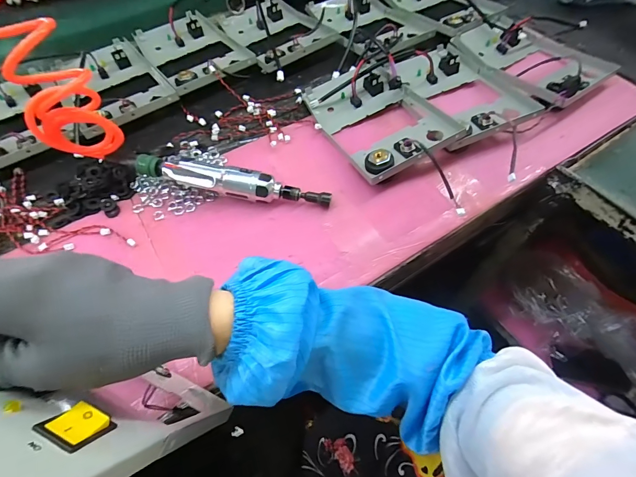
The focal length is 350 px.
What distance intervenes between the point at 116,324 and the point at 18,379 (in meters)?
0.05

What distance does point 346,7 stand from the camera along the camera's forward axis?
689mm

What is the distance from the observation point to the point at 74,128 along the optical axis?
50.5 cm

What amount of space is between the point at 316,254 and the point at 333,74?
0.35 meters

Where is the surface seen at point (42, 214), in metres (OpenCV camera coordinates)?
(-0.369, -0.033, 0.466)

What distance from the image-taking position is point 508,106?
0.51 meters

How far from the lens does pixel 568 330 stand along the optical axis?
2.291 ft

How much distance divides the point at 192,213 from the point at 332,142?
222 millimetres

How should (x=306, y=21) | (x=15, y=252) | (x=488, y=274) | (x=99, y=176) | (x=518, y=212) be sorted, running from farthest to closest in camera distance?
(x=488, y=274) > (x=306, y=21) > (x=518, y=212) > (x=99, y=176) > (x=15, y=252)

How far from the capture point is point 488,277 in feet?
2.49

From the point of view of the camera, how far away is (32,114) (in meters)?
0.37

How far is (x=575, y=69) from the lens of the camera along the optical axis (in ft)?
1.74

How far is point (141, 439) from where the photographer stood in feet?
0.65

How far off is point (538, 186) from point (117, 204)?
590 millimetres

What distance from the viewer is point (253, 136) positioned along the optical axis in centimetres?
53.3

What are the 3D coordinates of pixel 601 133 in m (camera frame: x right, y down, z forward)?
(0.406, -0.151, 0.498)

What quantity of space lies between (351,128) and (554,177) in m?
0.29

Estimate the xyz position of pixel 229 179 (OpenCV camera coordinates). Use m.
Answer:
(-0.110, -0.074, 0.435)

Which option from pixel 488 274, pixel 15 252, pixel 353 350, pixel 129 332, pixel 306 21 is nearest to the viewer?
pixel 129 332

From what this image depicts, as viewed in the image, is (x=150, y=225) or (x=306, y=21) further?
(x=306, y=21)

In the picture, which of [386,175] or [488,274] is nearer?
[386,175]

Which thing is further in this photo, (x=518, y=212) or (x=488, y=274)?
(x=488, y=274)

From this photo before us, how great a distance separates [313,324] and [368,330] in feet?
0.15
